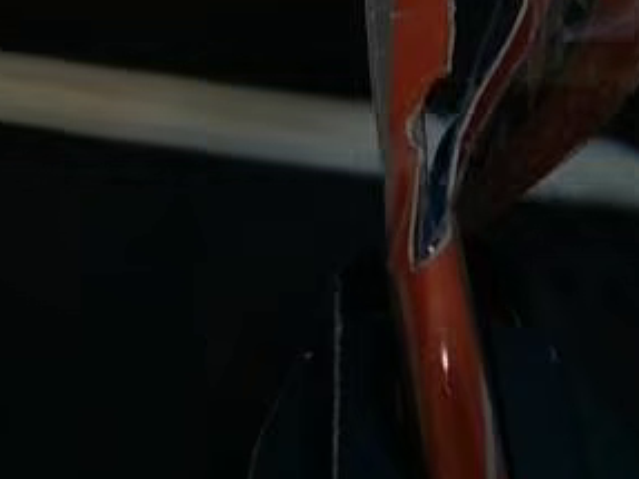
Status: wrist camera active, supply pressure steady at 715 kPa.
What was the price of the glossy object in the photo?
The price of the glossy object cannot be determined from the photo.
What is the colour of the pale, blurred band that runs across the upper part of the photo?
Beige to greyish white
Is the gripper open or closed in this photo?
It cannot be determined
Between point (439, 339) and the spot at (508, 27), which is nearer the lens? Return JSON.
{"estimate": "point (439, 339)"}
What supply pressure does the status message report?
715 kPa
